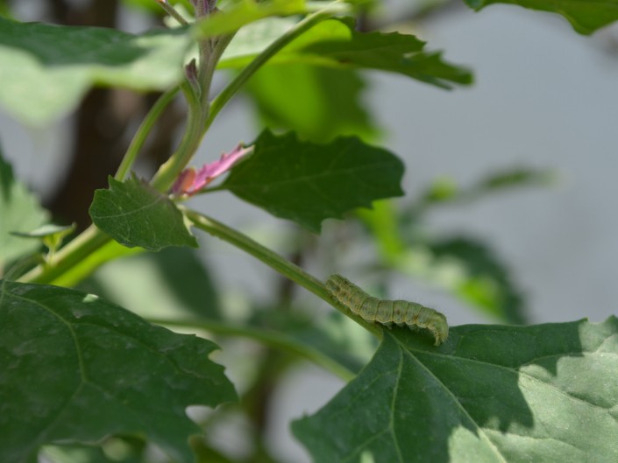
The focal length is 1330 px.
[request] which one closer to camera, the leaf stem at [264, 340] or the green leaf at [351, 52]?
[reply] The green leaf
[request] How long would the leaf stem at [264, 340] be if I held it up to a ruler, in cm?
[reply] 5.7cm
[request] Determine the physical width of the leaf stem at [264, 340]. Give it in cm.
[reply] 0.3cm
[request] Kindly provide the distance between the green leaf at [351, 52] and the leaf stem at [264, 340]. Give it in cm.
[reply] 8.8cm
